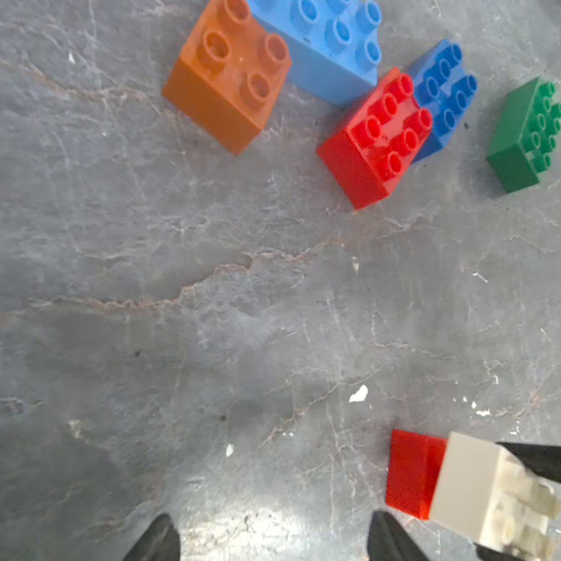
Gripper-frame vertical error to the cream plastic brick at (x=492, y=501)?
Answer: Down 0.9in.
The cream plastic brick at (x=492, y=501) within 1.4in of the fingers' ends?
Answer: No.
